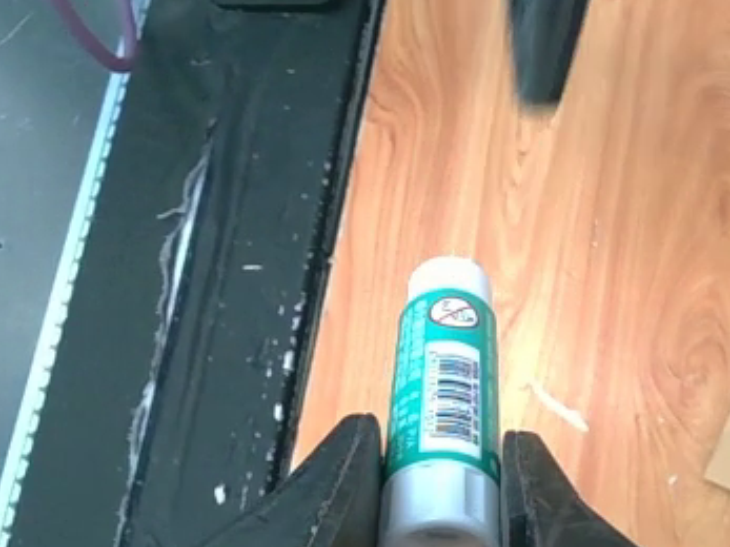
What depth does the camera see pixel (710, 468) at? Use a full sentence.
Pixel (710, 468) appears at a camera distance of 33.8 centimetres.

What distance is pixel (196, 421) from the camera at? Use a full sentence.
The scene depth at pixel (196, 421) is 41.3 centimetres.

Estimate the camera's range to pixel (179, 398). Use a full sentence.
The distance from the camera to pixel (179, 398) is 41.9 centimetres.

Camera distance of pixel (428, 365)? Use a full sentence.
The depth of pixel (428, 365) is 15.5 centimetres.

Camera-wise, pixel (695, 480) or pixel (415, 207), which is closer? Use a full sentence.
In the depth comparison of pixel (695, 480) and pixel (415, 207), the closer one is pixel (695, 480).

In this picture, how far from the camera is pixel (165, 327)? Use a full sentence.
The camera sees pixel (165, 327) at a depth of 43.1 centimetres.

